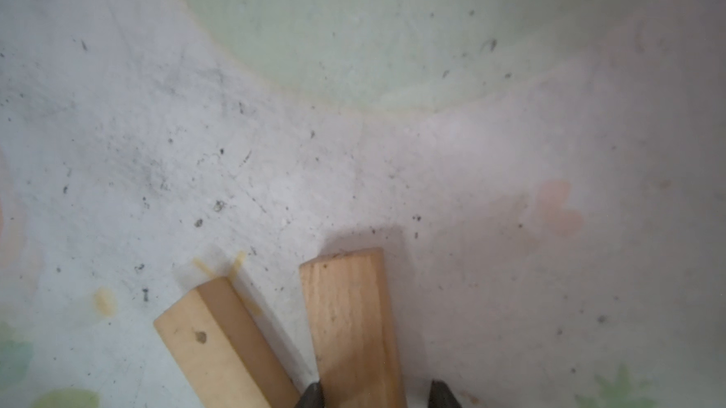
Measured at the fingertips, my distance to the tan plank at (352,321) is 0.03 m.
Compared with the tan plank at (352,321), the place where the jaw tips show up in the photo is lower.
